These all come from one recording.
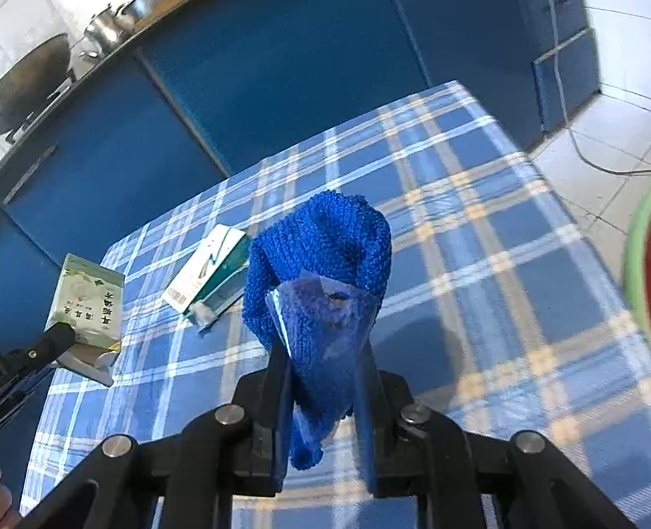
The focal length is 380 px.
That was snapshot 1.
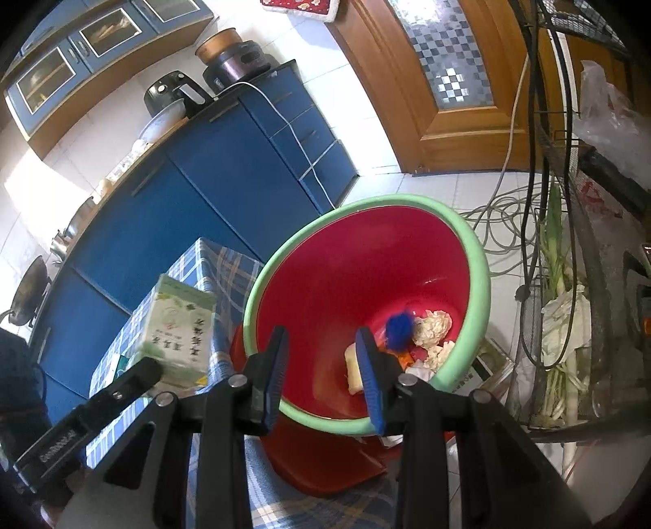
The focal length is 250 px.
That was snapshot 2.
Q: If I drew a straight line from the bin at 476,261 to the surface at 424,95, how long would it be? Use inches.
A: 38.3 inches
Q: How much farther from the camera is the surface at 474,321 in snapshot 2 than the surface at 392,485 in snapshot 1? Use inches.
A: 2.8 inches
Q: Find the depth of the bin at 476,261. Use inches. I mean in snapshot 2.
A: 6.1 inches
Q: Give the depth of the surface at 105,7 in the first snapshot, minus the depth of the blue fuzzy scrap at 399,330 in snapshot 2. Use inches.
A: 12.2 inches
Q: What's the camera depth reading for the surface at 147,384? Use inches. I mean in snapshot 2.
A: 4.8 inches
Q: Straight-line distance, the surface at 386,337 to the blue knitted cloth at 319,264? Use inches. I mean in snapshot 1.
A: 4.0 inches
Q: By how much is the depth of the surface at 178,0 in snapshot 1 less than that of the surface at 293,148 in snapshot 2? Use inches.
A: 22.7 inches
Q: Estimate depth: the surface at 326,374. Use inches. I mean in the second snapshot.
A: 13.4 inches
